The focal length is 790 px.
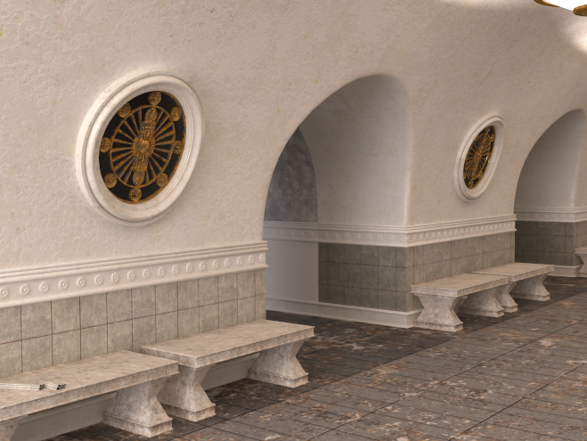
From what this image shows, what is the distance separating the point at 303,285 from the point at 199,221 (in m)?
4.04

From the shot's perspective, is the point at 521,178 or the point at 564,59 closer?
the point at 564,59

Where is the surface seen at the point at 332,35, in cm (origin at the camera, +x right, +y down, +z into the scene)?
(34, -163, 696)

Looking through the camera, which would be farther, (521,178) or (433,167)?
(521,178)

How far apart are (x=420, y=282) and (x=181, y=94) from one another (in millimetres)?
4920

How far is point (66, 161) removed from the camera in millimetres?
5445

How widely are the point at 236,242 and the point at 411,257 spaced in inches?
127

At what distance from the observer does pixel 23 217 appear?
5268 millimetres

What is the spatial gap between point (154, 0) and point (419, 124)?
14.9 ft

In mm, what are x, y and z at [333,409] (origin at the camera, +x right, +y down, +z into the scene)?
(311, 1483, 6253)

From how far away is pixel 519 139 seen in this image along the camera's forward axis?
11.6 m

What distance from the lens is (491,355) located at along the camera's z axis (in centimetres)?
819

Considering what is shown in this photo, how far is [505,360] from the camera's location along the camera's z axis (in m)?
7.95

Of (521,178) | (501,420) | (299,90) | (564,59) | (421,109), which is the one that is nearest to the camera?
(501,420)

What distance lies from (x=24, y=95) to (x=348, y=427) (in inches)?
128

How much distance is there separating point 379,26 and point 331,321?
410cm

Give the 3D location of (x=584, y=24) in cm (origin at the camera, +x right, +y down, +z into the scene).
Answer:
(359, -242, 999)

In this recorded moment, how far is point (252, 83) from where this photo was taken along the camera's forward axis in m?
6.61

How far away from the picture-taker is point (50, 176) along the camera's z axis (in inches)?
212

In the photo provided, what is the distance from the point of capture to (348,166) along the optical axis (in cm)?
990

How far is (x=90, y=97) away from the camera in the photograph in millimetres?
5402

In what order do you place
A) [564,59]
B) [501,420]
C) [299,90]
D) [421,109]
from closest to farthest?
[501,420], [299,90], [421,109], [564,59]

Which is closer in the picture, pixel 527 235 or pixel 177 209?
pixel 177 209
